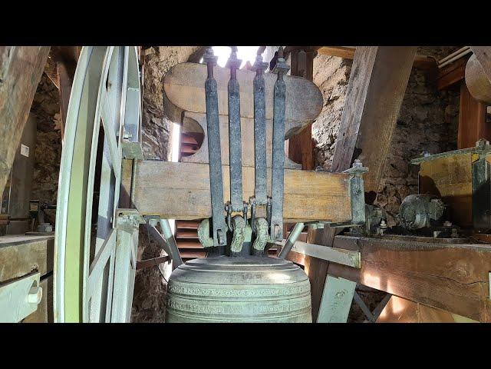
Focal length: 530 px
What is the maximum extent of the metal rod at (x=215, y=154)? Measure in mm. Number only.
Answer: 740
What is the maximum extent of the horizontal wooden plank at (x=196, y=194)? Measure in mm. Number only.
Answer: 819
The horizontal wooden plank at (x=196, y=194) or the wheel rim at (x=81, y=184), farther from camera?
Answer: horizontal wooden plank
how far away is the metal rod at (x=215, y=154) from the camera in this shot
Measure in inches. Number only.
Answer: 78.0
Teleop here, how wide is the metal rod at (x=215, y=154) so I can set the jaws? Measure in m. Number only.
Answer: 0.046
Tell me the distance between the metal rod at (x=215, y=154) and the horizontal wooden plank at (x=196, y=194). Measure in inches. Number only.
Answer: 6.8
